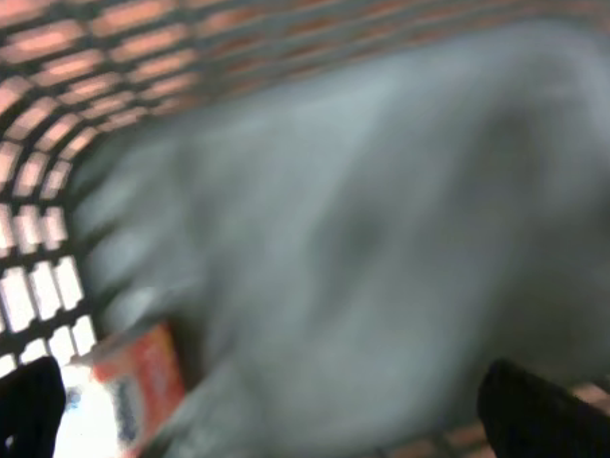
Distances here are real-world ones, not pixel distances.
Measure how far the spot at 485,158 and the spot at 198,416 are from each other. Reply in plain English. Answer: I get 9.6 in.
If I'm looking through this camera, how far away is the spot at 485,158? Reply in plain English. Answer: 11.4 in or so.
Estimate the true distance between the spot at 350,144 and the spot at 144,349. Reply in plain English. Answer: That's roughly 6.8 in.
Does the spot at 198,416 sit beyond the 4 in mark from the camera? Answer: yes
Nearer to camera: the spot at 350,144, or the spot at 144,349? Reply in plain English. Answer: The spot at 144,349 is nearer.
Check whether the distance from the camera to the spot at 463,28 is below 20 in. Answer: yes
